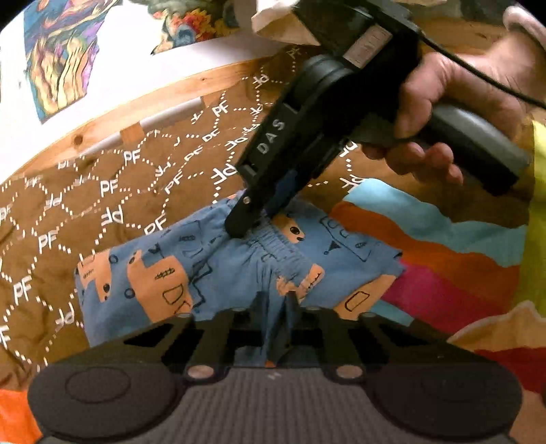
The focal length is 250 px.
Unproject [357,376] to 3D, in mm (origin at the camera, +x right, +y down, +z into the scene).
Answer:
(22, 37, 58)

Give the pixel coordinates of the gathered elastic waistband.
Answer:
(283, 246)

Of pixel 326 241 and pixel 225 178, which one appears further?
pixel 225 178

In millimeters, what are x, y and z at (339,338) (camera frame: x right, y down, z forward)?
(20, 33, 76)

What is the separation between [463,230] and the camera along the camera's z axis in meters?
0.186

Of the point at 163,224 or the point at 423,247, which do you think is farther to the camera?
the point at 163,224

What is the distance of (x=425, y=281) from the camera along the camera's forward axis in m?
0.163

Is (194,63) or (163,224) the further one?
(194,63)

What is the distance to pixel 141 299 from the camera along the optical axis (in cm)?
15.3

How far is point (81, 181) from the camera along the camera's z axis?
0.318 m

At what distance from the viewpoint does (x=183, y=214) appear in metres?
0.260

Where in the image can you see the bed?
(61, 191)

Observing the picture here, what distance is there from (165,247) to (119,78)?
1.547ft

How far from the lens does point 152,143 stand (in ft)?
1.311

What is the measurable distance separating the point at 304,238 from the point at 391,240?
0.076 meters

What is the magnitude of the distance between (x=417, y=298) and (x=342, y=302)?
0.058 m

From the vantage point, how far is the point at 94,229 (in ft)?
0.810

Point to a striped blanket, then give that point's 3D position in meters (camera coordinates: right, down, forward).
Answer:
(443, 246), at (0.144, 0.007, 0.184)

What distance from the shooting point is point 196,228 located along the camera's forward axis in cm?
19.9

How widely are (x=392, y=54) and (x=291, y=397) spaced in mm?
152
